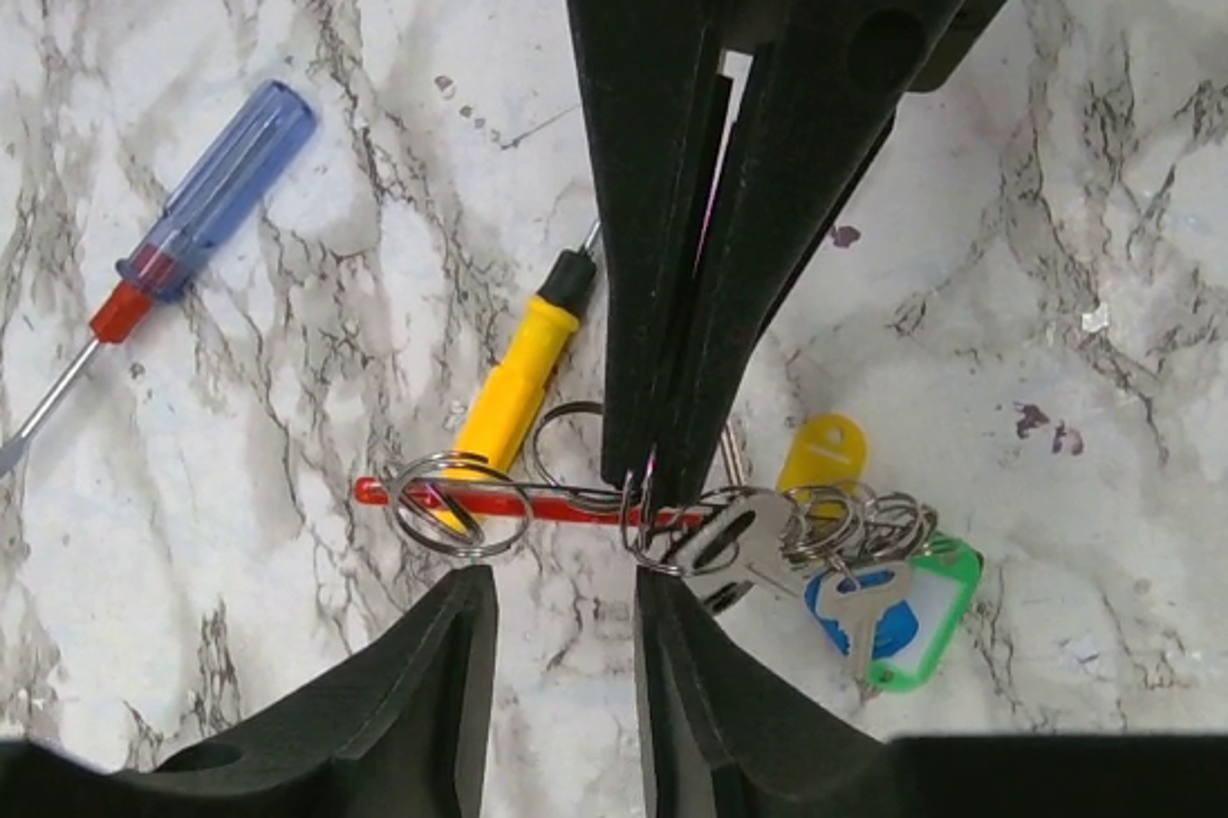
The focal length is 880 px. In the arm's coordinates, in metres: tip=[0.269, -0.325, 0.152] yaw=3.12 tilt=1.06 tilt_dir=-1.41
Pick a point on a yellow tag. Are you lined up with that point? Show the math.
Yellow tag: pixel (828, 451)
Going straight down, the gripper lands at: (718, 602)
Gap right in the picture ~ 0.036 m
Gap up in the picture ~ 0.046 m
Picture right, in the arm's axes = (cos(yaw), sin(yaw)) = (cos(3.12), sin(3.12)) = (-1.000, 0.022)
Picture up, in the arm's axes = (-sin(yaw), cos(yaw)) = (-0.022, -1.000)
Move = gap right * picture right + gap up * picture up = 0.036 * (-1.000, 0.022) + 0.046 * (-0.022, -1.000) = (-0.037, -0.045) m
Target = tip + move = (0.269, -0.325) + (-0.037, -0.045) = (0.232, -0.370) m
Distance to move = sqrt((-0.037)**2 + (-0.045)**2) = 0.058 m
Lined up (within 0.02 m)? 0.058 >= 0.02, so no
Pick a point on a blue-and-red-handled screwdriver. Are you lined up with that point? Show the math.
Blue-and-red-handled screwdriver: pixel (274, 122)
Going straight down, the gripper lands at: (718, 602)
Gap right in the picture ~ -0.160 m
Gap up in the picture ~ 0.182 m
Picture right, in the arm's axes = (cos(yaw), sin(yaw)) = (cos(3.12), sin(3.12)) = (-1.000, 0.022)
Picture up, in the arm's axes = (-sin(yaw), cos(yaw)) = (-0.022, -1.000)
Move = gap right * picture right + gap up * picture up = -0.160 * (-1.000, 0.022) + 0.182 * (-0.022, -1.000) = (0.156, -0.186) m
Target = tip + move = (0.269, -0.325) + (0.156, -0.186) = (0.425, -0.511) m
Distance to move = sqrt(0.156**2 + (-0.186)**2) = 0.243 m
Lined up (within 0.02 m)? 0.243 >= 0.02, so no
